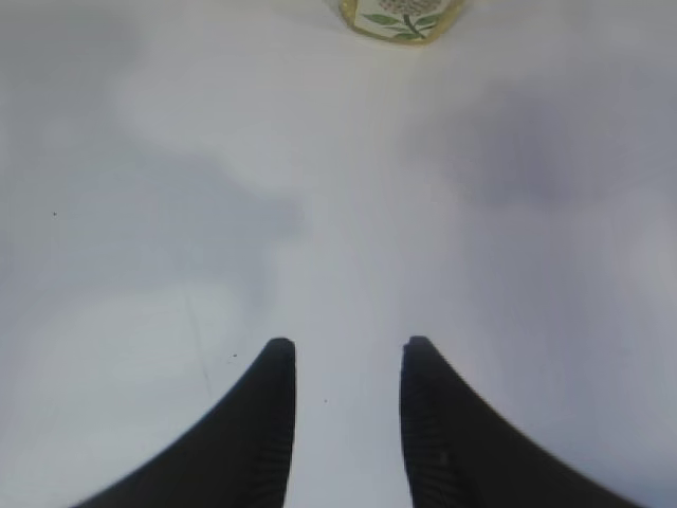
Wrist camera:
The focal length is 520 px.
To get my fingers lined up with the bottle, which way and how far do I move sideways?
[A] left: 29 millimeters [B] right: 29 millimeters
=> [B] right: 29 millimeters
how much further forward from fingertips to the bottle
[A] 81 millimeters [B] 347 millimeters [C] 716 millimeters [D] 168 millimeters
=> [D] 168 millimeters
